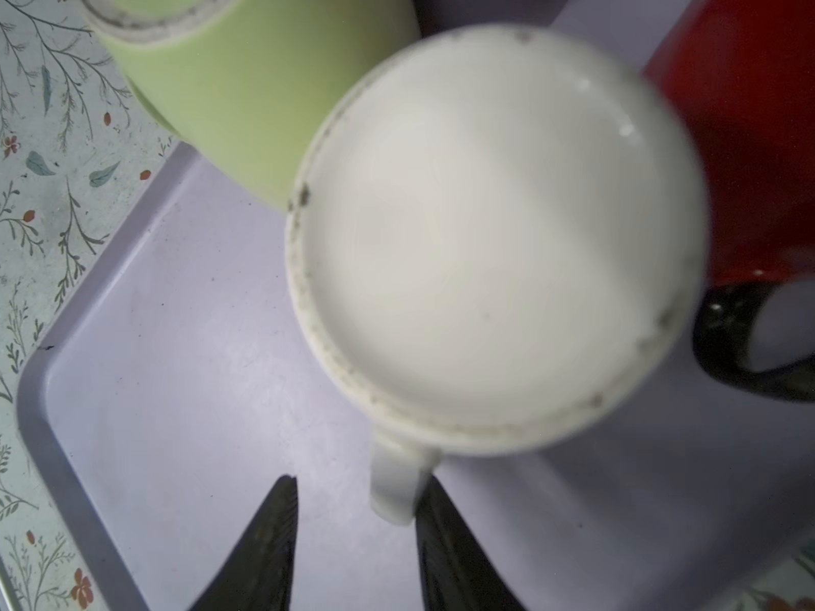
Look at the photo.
Which side of the white mug seen at x=499, y=219, right or left in the camera view, faces away from the red mug seen at x=757, y=66? Return JSON. Answer: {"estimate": "left"}
In image coordinates where y increases downward, which object has the bigger y value: the green mug seen at x=238, y=71 or the white mug seen at x=499, y=219? Return JSON. Answer: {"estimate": "the white mug"}
Imagine looking back at the camera from the far side of the scene. Would the red mug seen at x=757, y=66 be on your right or left compared to the white mug seen at x=499, y=219? Return JSON. Answer: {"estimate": "left"}
Sweeping upward from the bottom border of the picture, would the red mug seen at x=757, y=66 be reached before the white mug seen at x=499, y=219? Return JSON. Answer: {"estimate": "no"}
